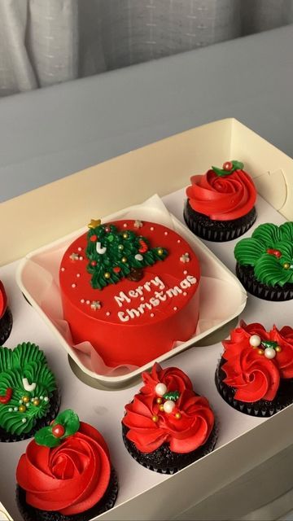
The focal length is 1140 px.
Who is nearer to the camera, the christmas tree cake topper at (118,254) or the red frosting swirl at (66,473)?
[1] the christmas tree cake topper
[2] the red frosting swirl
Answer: [2] the red frosting swirl
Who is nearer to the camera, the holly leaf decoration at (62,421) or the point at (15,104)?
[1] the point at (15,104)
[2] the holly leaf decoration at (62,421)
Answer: [2] the holly leaf decoration at (62,421)
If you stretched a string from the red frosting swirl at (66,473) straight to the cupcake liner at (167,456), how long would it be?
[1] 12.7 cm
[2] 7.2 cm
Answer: [2] 7.2 cm
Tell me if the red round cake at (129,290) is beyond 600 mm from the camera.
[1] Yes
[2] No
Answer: [1] Yes
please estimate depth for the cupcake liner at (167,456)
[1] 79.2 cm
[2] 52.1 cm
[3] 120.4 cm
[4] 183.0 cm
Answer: [1] 79.2 cm
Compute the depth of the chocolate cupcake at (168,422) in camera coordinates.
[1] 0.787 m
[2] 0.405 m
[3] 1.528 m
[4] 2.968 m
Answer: [1] 0.787 m
